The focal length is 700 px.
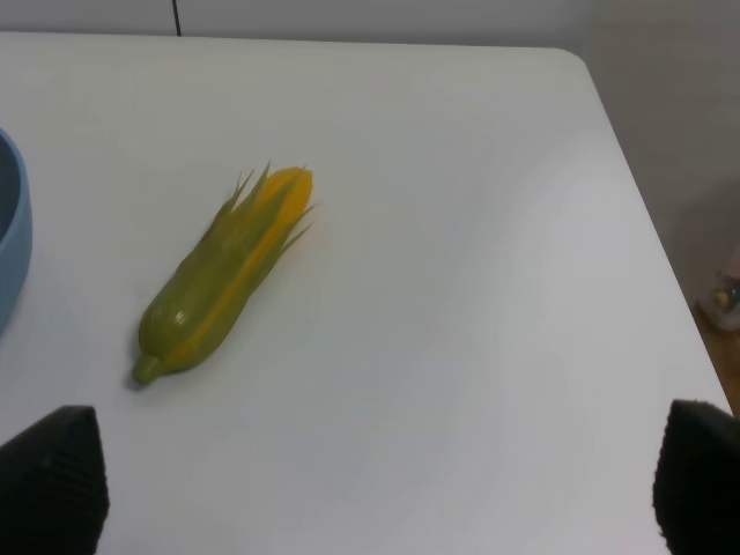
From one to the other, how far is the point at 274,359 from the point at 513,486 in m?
0.167

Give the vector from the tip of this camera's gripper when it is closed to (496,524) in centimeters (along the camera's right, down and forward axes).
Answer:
(6.7, 10.9, 28.0)

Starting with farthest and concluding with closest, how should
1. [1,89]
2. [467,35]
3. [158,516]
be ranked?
[467,35], [1,89], [158,516]

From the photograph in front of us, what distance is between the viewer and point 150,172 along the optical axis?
55.9cm

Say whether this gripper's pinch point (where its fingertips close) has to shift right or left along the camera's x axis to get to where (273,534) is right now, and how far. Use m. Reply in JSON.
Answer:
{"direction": "left", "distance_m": 0.056}

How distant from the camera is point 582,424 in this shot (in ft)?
1.464

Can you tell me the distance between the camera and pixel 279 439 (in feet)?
1.381

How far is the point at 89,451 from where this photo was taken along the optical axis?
11.3 cm

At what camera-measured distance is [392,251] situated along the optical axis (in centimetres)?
52.7

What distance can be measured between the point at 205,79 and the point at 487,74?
0.268m

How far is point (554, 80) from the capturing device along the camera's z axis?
69.3cm

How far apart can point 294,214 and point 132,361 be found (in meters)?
0.146

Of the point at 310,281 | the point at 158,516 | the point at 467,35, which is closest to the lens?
the point at 158,516

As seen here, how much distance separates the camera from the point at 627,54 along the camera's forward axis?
77.7cm

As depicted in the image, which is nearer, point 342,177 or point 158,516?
point 158,516

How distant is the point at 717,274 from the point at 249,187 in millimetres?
913

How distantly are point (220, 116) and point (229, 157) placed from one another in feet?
0.183

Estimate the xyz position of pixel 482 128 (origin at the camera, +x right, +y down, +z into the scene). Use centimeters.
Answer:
(9.9, -13.4, 63.3)

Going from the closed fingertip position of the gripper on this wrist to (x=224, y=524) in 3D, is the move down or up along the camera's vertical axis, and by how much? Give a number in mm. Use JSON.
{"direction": "down", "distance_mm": 104}

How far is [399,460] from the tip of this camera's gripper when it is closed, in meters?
0.309

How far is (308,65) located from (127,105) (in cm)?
17.1

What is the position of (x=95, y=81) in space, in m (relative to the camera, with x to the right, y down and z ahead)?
(-0.244, -0.174, 0.627)

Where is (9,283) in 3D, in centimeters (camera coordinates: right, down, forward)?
(-20.2, 0.3, 39.7)

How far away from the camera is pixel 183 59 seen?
660mm

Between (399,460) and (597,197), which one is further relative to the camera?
(597,197)

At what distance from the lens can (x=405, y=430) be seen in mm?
432

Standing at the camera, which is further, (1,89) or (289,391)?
(1,89)
